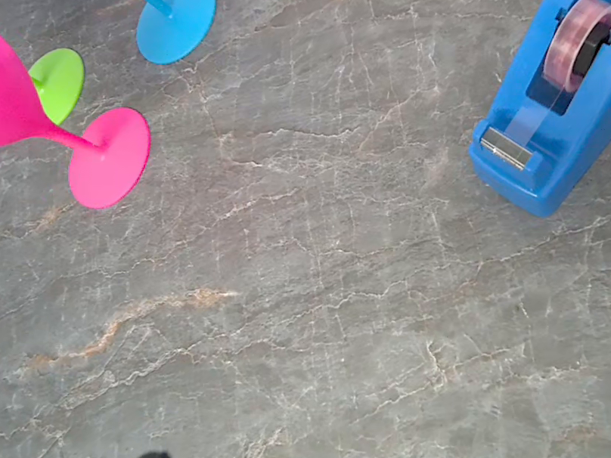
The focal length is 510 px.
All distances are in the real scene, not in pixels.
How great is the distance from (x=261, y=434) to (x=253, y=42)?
0.810 feet

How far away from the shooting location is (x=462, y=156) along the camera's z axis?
0.913ft

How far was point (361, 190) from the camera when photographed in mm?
307

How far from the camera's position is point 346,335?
290 mm

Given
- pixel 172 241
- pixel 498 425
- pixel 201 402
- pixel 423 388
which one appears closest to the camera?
pixel 498 425

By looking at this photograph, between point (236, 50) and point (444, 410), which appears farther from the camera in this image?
point (236, 50)

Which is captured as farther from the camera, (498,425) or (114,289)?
(114,289)

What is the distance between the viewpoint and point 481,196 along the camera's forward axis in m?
0.268

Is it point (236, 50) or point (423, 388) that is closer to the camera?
point (423, 388)

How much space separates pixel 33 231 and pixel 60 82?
12.0 cm

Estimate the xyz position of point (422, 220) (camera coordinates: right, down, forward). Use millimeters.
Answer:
(68, -5, 282)

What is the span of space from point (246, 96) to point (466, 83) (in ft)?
0.519

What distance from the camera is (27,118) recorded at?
0.329 meters

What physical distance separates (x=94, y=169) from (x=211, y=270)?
5.52 inches

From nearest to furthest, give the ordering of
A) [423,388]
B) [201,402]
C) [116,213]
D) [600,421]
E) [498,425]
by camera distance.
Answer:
[600,421]
[498,425]
[423,388]
[201,402]
[116,213]

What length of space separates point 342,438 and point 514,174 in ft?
0.516

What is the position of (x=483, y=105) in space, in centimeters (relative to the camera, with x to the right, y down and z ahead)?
(10.4, -6.7, 27.9)

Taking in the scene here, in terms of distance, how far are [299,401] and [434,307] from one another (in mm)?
91

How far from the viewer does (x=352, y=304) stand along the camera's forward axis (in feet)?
0.960

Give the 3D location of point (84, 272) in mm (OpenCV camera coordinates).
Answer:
(-151, 27, 404)

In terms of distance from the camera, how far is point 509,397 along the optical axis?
0.239 metres

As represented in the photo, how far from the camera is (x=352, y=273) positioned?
0.297 meters

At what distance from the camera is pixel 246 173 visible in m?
0.353
